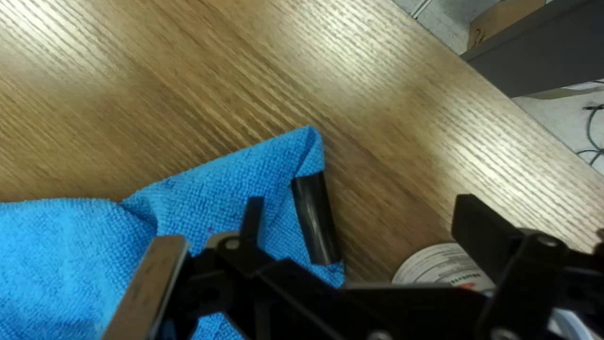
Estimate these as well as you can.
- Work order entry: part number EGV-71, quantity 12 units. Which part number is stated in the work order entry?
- EGV-71
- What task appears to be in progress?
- Apparently manipulating items on or near a blue cloth.
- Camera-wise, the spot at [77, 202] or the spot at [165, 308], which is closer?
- the spot at [165, 308]
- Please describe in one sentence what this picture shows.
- A black gripper is positioned above a wood-grain tabletop on which lie a bright blue cloth, a short dark cylindrical object resting on the cloth, and a partly visible round item with a printed label.
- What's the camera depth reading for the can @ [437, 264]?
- Depth: 17 cm.
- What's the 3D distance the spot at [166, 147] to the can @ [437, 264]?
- Just about 15 cm.
